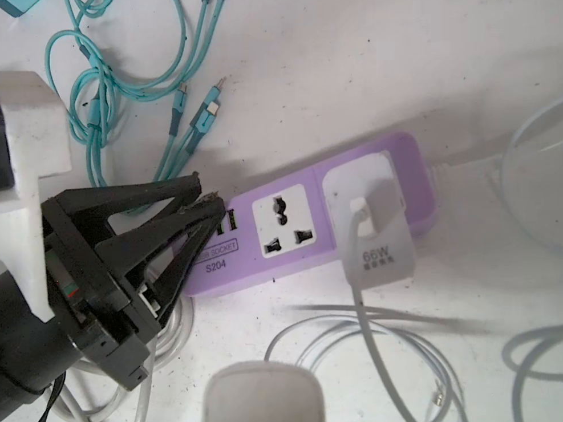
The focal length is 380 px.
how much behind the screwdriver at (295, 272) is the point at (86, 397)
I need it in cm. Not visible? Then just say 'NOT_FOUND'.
NOT_FOUND
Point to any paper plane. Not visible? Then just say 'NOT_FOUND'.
NOT_FOUND
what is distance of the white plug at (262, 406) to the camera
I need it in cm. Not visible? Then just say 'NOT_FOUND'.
7.6 centimeters
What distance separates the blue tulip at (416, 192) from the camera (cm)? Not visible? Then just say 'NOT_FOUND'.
NOT_FOUND
